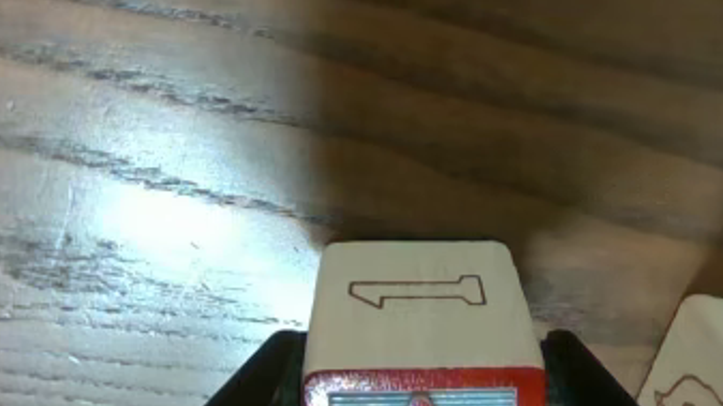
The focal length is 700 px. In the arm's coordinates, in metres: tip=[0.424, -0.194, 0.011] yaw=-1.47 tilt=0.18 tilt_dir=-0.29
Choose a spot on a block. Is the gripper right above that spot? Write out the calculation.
Block: pixel (423, 370)
Spot straight below the gripper: (410, 367)
Error right in the picture ≈ 0.001 m
Error up in the picture ≈ 0.008 m
Picture right, in the arm's axes = (cos(yaw), sin(yaw)) = (cos(-1.47), sin(-1.47)) = (0.101, -0.995)
Picture up, in the arm's axes = (-sin(yaw), cos(yaw)) = (0.995, 0.101)
Move = error right * picture right + error up * picture up = 0.001 * (0.101, -0.995) + 0.008 * (0.995, 0.101) = (0.008, 0.000) m
Goal = tip + move = (0.424, -0.194) + (0.008, 0.000) = (0.432, -0.194) m
Length of the move = sqrt(0.008^2 + 0.000^2) = 0.008 m
Lined up (within 0.02 m)? 0.008 < 0.02, so yes
